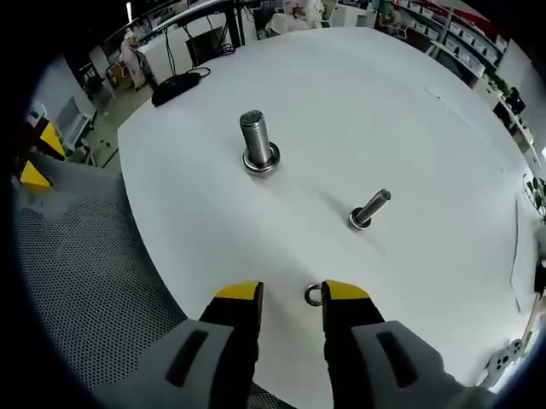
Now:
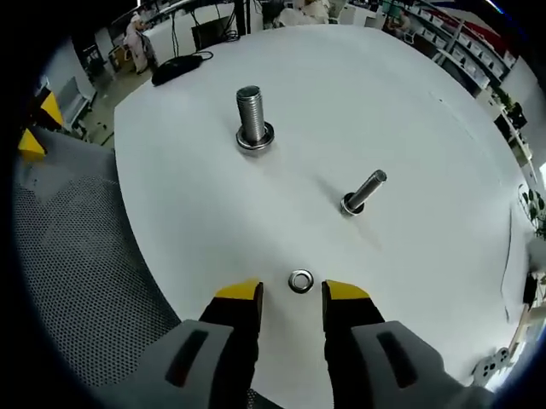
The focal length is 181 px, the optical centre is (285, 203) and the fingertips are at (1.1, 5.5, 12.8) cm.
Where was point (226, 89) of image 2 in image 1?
[226, 107]
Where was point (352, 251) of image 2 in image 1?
[362, 263]
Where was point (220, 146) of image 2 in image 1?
[226, 168]
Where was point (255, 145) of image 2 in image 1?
[262, 167]
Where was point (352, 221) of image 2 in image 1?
[360, 235]
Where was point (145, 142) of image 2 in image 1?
[152, 166]
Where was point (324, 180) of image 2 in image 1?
[333, 197]
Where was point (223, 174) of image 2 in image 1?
[232, 196]
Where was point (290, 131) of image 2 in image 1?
[295, 149]
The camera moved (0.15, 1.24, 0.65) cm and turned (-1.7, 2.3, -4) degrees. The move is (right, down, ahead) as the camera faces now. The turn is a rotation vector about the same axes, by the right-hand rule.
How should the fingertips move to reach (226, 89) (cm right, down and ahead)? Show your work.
In image 1: (226, 107)
Lens distortion: too large to triangulate
Depth ≈ 21.0 cm
Right of the camera ≈ -8.5 cm
Down from the camera ≈ -16.4 cm
From the fingertips = (right, down, depth) − fingertips = (-8.5, -16.4, 21.0) − (1.1, 5.5, 12.8) = (-9.6, -21.9, 8.2) cm
Would the fingertips close on that exact spot? no
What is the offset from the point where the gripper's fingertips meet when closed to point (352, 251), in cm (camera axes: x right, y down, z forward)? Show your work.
In image 1: (362, 263)
Lens distortion: too large to triangulate
Depth ≈ 13.9 cm
Right of the camera ≈ 5.6 cm
Down from the camera ≈ 4.0 cm
From the fingertips = (right, down, depth) − fingertips = (5.6, 4.0, 13.9) − (1.1, 5.5, 12.8) = (4.5, -1.5, 1.1) cm
Would the fingertips close on that exact spot? maybe
